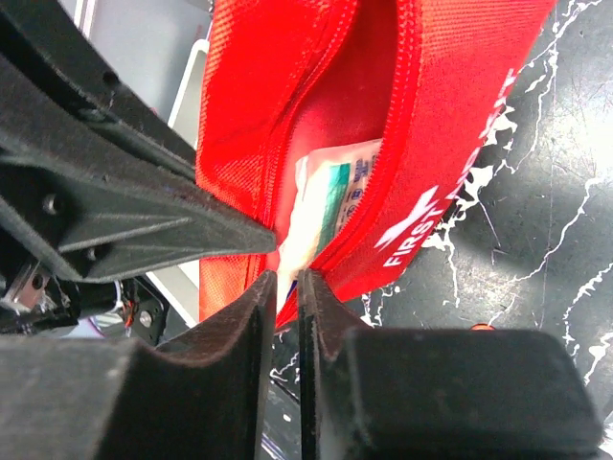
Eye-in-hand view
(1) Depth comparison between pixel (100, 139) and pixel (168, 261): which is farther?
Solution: pixel (168, 261)
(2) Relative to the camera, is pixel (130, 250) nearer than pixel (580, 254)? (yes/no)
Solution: yes
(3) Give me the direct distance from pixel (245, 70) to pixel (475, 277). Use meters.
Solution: 0.210 m
